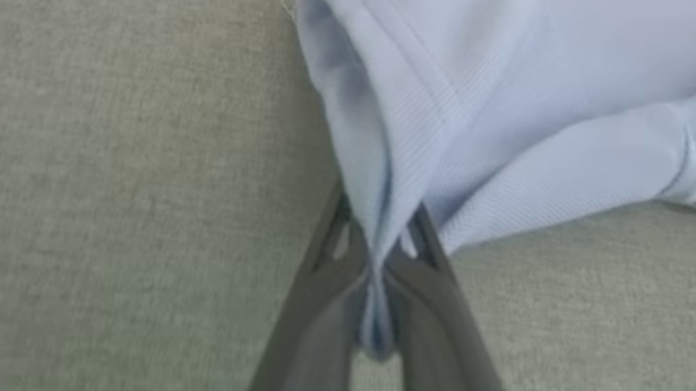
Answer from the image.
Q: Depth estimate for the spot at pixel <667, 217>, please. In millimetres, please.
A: 205 mm
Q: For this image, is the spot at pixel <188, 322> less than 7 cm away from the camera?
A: No
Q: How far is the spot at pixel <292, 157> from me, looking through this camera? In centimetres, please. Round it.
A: 16 cm
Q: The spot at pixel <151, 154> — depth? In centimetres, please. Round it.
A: 15 cm
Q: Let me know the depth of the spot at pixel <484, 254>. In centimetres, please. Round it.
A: 17 cm
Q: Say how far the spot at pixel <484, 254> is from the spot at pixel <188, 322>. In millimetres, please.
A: 89 mm
